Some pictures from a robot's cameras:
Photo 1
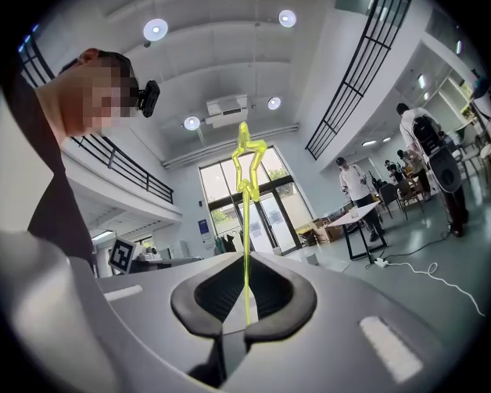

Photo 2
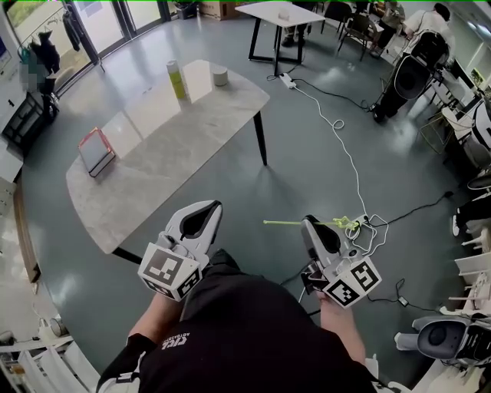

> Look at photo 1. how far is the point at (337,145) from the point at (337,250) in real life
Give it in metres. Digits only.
3.10
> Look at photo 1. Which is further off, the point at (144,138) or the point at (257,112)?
point at (257,112)
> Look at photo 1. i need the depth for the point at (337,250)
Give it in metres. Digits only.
2.10
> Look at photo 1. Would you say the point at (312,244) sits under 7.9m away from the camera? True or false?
true
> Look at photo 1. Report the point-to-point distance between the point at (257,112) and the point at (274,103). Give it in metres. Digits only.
1.26
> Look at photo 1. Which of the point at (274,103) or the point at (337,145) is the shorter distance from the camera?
point at (337,145)
